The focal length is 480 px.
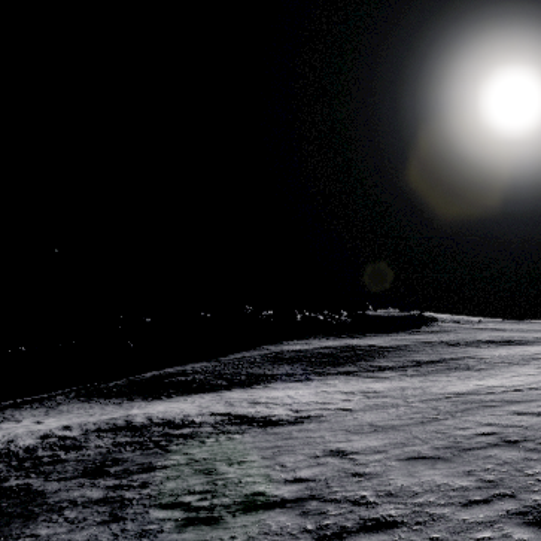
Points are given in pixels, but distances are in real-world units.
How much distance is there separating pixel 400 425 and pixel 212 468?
16.8 ft

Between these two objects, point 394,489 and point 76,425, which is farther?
point 76,425

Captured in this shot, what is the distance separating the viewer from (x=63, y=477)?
15.1 metres

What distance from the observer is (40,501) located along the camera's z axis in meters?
12.5

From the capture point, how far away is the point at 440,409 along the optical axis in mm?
14203

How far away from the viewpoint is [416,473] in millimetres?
7563

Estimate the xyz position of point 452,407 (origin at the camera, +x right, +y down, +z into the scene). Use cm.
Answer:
(579, 445, 1407)

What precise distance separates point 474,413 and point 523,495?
23.1 ft

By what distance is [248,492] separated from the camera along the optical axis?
29.1 feet

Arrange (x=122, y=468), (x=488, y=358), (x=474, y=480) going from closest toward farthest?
(x=474, y=480), (x=122, y=468), (x=488, y=358)

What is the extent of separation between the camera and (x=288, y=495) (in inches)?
318

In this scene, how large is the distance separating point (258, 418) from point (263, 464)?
1002 centimetres

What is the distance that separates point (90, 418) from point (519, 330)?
190ft

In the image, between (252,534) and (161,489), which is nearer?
(252,534)

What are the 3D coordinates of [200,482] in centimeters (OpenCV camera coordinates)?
(-154, 489, 1067)

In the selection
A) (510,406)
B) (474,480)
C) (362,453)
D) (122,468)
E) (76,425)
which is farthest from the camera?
(76,425)

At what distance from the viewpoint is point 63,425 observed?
2674 centimetres

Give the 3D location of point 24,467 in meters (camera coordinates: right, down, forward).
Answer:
(-8.90, 7.46, 18.41)

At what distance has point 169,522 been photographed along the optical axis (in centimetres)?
825

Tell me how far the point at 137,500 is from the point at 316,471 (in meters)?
4.04

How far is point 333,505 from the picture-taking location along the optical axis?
696cm

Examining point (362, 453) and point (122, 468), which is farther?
point (122, 468)

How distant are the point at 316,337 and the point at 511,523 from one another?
65045mm
